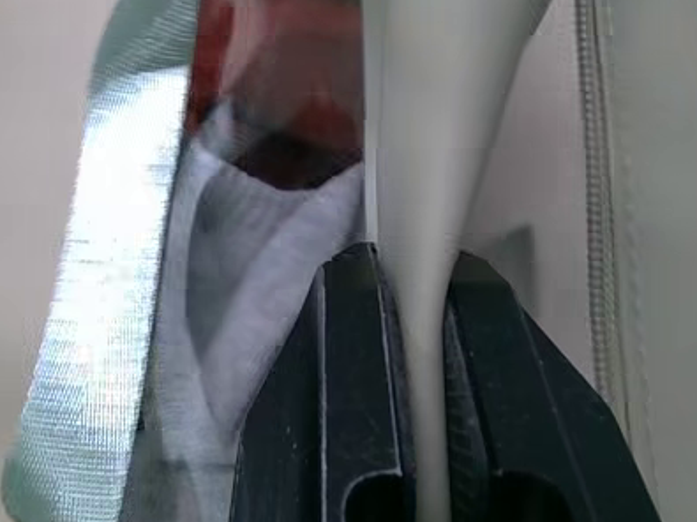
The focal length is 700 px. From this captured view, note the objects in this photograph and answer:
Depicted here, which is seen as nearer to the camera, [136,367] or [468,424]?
[468,424]

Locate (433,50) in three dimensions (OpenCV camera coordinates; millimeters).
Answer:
(10, -24, 78)

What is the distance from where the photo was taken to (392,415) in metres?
0.062

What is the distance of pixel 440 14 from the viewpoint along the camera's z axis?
0.257 ft

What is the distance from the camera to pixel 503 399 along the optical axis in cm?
6.4

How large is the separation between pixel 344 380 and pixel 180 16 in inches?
3.31

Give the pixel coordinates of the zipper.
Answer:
(593, 163)

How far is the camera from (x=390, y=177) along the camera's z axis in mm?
79

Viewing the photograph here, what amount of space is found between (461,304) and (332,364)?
1.5 cm

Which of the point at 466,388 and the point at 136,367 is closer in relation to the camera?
the point at 466,388

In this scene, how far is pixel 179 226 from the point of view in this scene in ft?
0.371

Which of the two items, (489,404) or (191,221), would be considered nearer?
(489,404)

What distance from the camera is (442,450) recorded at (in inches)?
2.68

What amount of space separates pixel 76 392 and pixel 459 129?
0.217ft

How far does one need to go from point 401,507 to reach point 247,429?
0.61 inches

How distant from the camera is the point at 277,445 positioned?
6.2 centimetres

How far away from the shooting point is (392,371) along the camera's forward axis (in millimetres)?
66

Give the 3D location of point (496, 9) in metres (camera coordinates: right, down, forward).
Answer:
(0.017, -0.029, 0.078)
